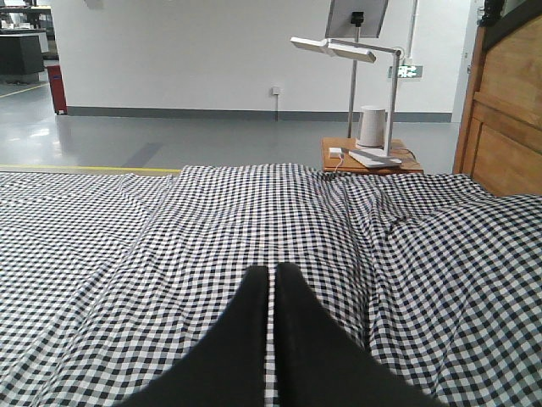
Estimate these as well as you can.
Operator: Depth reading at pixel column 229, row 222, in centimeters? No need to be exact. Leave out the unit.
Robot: 107
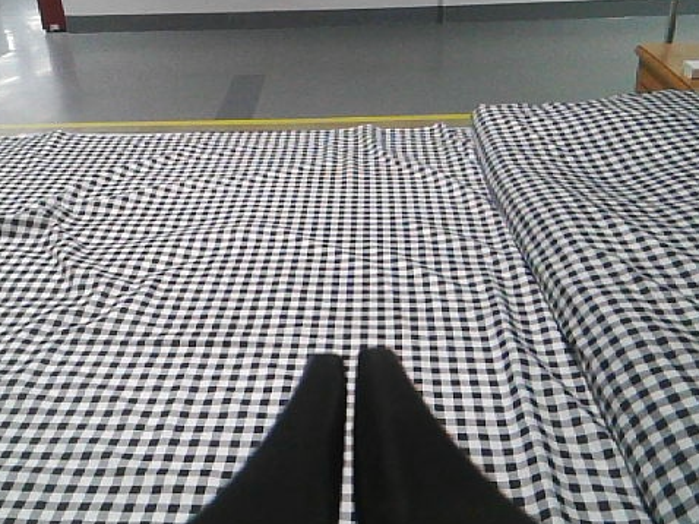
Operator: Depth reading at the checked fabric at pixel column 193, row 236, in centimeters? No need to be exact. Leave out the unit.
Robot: 113
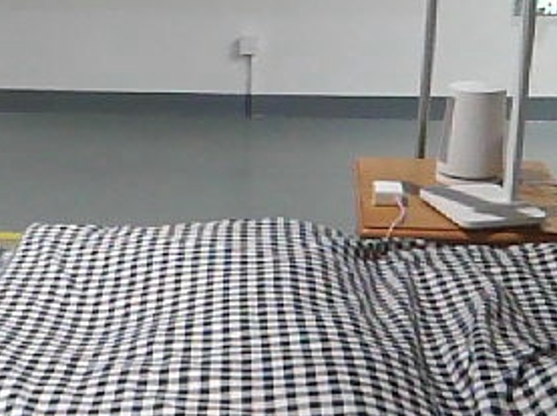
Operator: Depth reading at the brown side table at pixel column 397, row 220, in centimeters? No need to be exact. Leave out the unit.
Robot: 175
